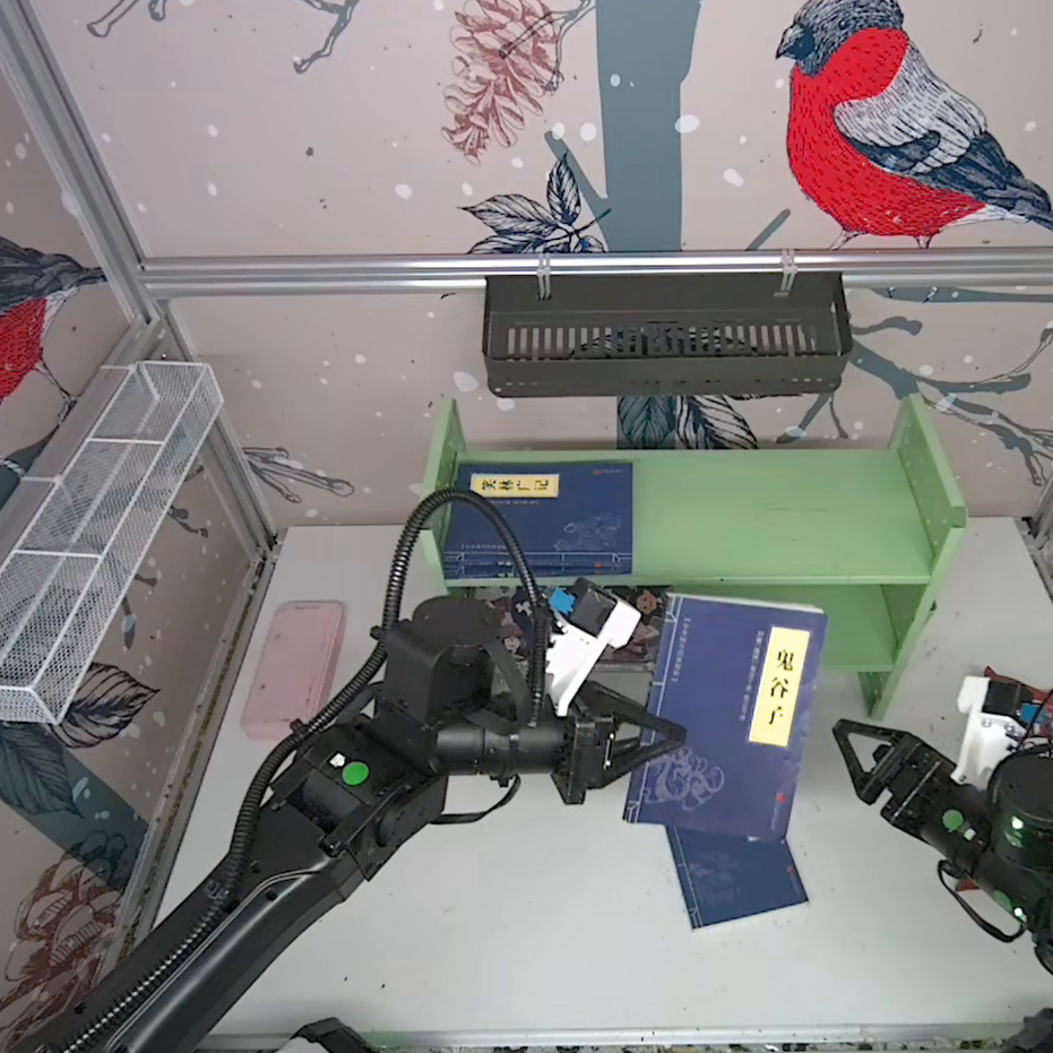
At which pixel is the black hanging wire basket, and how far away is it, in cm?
(549, 335), 94.9 cm
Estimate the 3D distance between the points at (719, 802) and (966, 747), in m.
0.198
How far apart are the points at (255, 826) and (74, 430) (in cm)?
58.2
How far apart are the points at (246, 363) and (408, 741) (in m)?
0.747
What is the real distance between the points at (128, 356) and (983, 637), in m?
1.101
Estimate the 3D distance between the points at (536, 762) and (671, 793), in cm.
12.3
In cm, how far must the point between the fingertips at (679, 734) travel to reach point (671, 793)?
4.7
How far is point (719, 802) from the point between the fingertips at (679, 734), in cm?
6.4
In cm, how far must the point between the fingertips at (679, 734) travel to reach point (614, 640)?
10.4
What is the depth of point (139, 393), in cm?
91.7
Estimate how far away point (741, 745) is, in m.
0.633
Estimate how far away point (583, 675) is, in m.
0.570
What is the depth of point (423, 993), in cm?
82.5
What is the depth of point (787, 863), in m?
0.891
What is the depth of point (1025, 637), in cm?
110.6
